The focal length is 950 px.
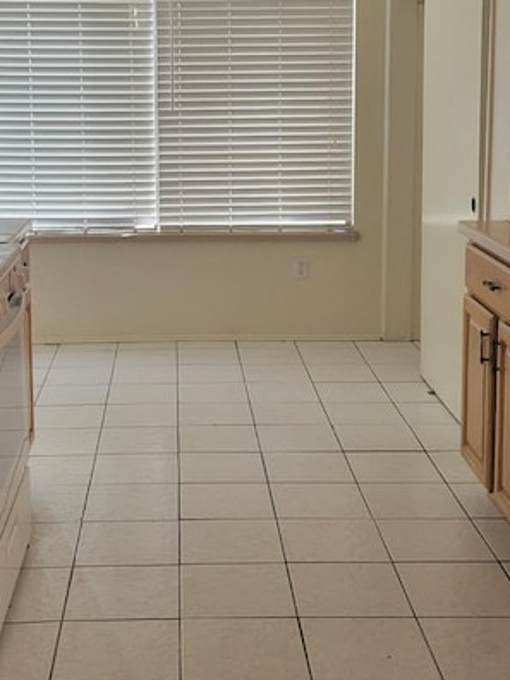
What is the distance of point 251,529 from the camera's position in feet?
10.7

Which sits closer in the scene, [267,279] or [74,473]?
[74,473]

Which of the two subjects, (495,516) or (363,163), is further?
(363,163)

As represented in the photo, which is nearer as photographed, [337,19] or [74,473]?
[74,473]

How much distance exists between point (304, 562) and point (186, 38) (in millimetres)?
2974

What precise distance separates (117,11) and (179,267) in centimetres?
143

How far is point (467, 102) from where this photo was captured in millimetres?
3778

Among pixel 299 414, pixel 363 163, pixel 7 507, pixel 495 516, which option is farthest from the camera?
pixel 363 163

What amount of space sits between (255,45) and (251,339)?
5.30ft

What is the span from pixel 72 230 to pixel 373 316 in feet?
5.70

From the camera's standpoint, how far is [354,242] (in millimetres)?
5289

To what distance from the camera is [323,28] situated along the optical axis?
4.96 metres

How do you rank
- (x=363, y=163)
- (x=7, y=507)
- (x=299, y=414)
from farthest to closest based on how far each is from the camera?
(x=363, y=163), (x=299, y=414), (x=7, y=507)

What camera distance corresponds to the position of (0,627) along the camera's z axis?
2651 millimetres

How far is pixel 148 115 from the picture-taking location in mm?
5026

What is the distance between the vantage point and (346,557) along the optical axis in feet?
10.2

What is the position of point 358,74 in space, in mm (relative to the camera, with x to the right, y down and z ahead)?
(558, -1427, 5042)

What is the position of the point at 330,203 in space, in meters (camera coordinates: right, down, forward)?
(0.41, -0.75, 5.23)

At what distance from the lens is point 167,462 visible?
3.77 m

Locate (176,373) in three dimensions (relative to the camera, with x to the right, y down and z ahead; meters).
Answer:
(-0.40, 0.16, 4.81)

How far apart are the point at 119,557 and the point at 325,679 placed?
82 cm

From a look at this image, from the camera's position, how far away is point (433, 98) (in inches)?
169

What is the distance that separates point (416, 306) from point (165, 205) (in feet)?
4.88
